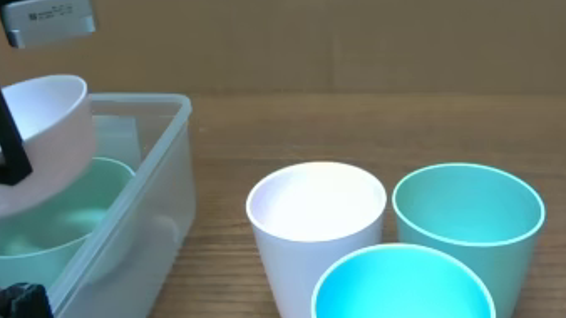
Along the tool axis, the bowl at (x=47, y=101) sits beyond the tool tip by 28.9 cm.
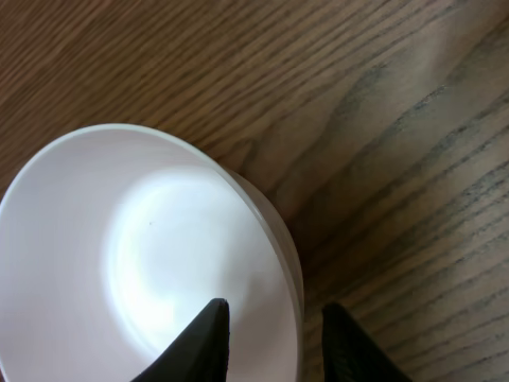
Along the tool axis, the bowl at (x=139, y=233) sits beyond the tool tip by 5.4 cm.
